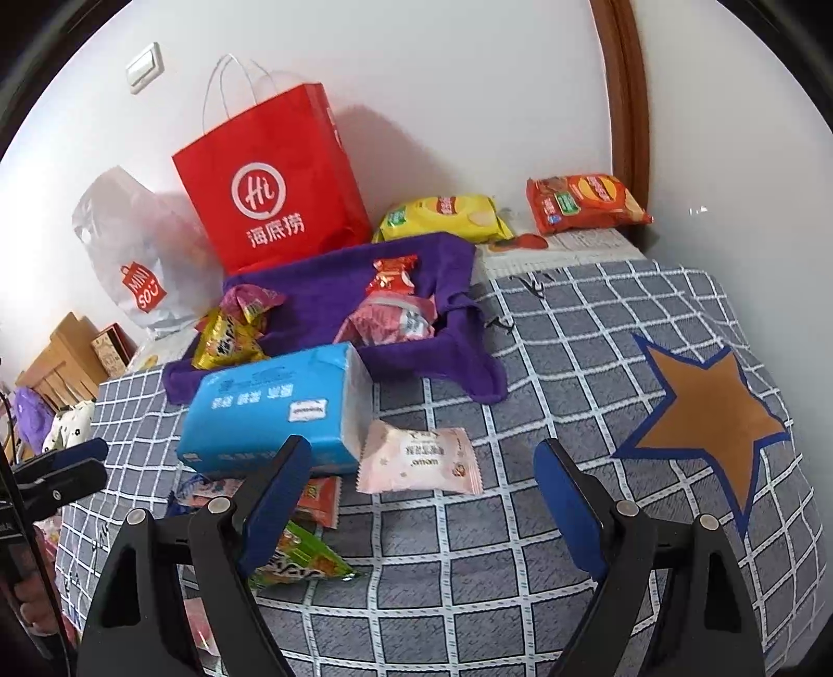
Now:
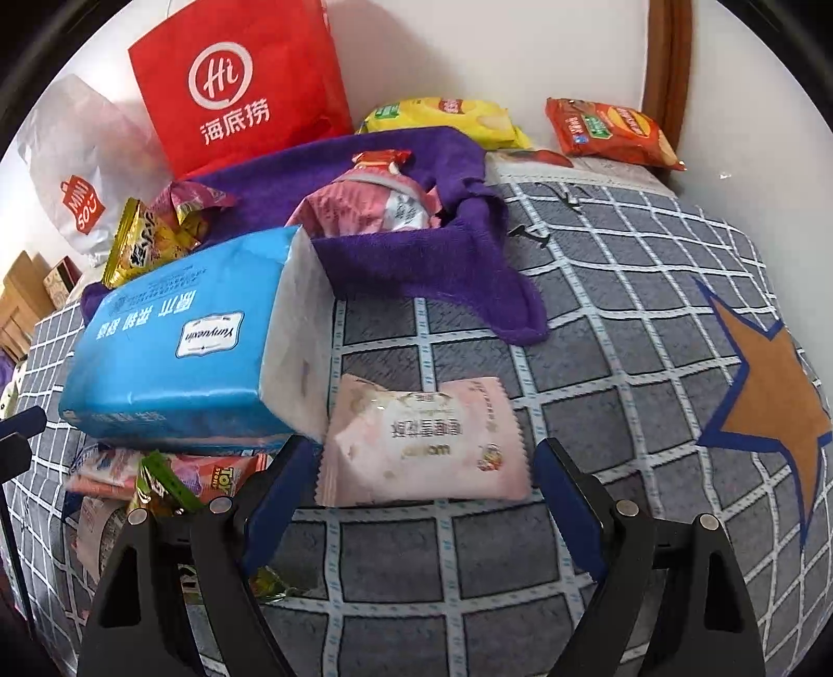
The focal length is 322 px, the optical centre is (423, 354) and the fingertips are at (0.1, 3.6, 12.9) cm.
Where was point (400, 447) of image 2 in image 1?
[410, 459]
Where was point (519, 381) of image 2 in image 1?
[486, 427]
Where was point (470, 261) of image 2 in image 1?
[454, 356]
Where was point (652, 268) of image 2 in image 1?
[595, 334]
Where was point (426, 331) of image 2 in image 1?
[430, 400]
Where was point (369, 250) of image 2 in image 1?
[393, 354]
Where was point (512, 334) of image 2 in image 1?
[482, 398]
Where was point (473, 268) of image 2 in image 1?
[457, 360]
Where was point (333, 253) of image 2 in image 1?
[371, 357]
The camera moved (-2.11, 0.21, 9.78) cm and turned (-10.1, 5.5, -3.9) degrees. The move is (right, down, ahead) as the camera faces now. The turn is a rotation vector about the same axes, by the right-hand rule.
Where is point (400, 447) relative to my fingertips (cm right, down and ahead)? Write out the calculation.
Same point in image 1: (410, 459)
Lens distortion: too large to triangulate
Depth ~ 10.9 cm
Right of the camera ~ -0.8 cm
Down from the camera ~ 3.3 cm
From the fingertips = (right, down, depth) - fingertips = (-0.8, 3.3, 10.9) - (0.1, 3.6, 12.9) = (-0.9, -0.3, -2.0) cm
Between the fingers? yes
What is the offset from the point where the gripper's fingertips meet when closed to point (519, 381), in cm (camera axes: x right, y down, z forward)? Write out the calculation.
Same point in image 1: (486, 427)
Lens distortion: small
With the camera's turn undone = (486, 427) rotated by (10.1, -5.5, 3.9) degrees = (450, 371)
Disparity in x = 450 - 519 = -69 px
Pixels from centre = 450 - 423 = 27 px
Depth = (focal length * move right - pixels from centre * move ahead) / disparity = (322 * (-2.11) - 27 * 9.78) / (-69) = (-679.42 - 264.06) / (-69) = -943.48 / (-69) = 13.7 cm
Right of the camera ~ 4.3 cm
Down from the camera ~ 1.2 cm
From the fingertips = (right, down, depth) - fingertips = (4.3, 1.2, 13.7) - (0.1, 3.6, 12.9) = (4.2, -2.4, 0.8) cm
Between the fingers? no
